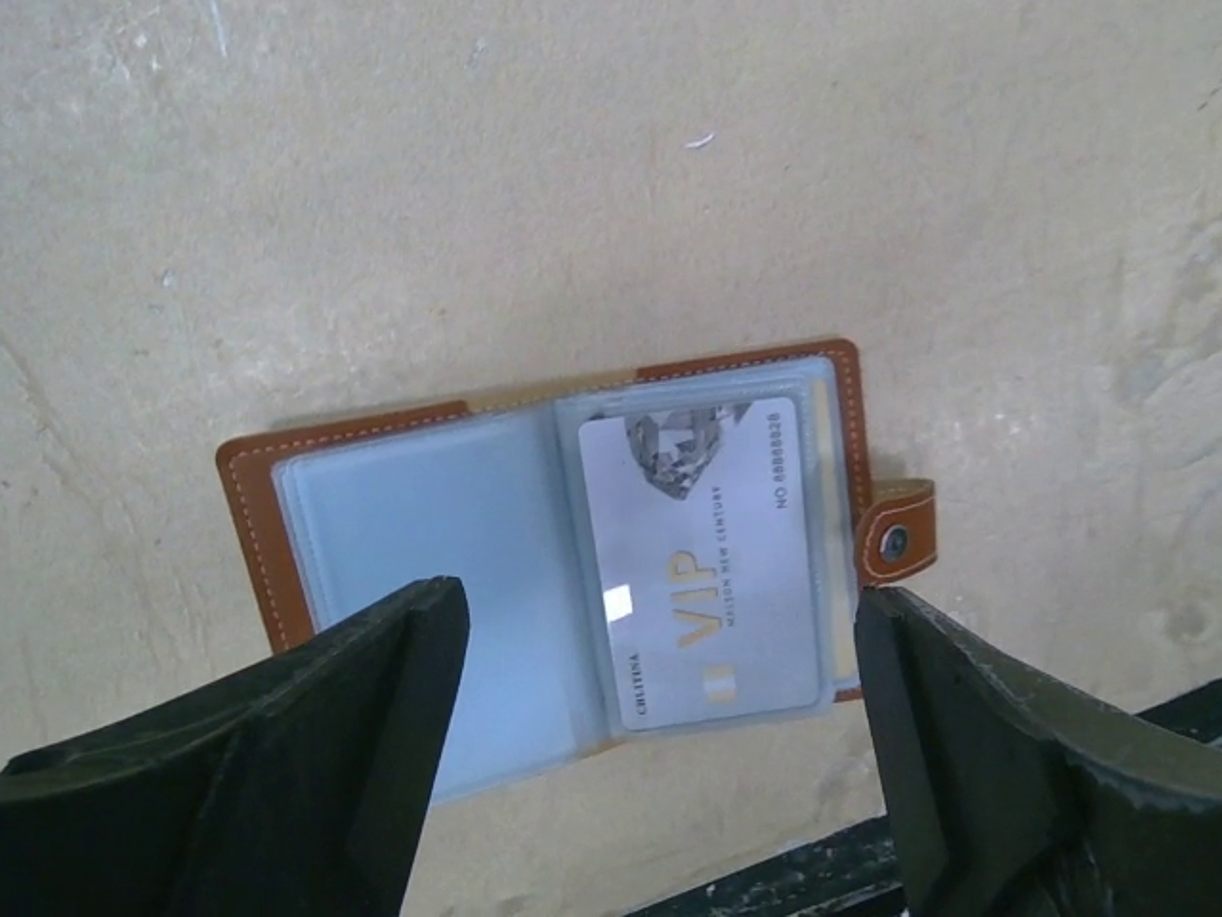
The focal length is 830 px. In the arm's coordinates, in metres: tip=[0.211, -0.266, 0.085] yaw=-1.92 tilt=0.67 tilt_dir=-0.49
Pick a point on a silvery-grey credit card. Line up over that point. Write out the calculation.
Silvery-grey credit card: pixel (694, 469)
Where the gripper would land: (643, 514)
Offset right in the picture ≈ 0.012 m
Offset up in the picture ≈ 0.012 m
Picture right, in the arm's axes = (cos(yaw), sin(yaw)) = (cos(-1.92), sin(-1.92)) = (-0.342, -0.940)
Picture up, in the arm's axes = (-sin(yaw), cos(yaw)) = (0.940, -0.342)
Move = offset right × picture right + offset up × picture up = 0.012 × (-0.342, -0.940) + 0.012 × (0.940, -0.342) = (0.007, -0.015) m
New position = tip + move = (0.211, -0.266) + (0.007, -0.015) = (0.218, -0.281) m
Length of the move = √(0.007² + (-0.015)²) = 0.017 m
Lined up before the move (within 0.02 m)? 0.017 < 0.02, so yes
